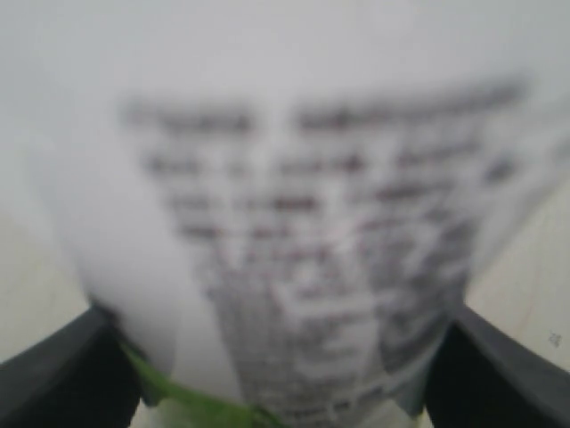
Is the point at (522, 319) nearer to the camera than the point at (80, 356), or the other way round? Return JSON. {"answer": "point at (80, 356)"}
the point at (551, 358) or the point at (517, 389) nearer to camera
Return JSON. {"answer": "point at (517, 389)"}
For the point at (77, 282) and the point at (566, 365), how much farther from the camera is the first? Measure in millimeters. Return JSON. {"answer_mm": 27}
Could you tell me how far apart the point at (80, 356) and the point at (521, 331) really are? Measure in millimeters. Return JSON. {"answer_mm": 132}
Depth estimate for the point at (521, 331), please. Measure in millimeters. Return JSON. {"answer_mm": 143}
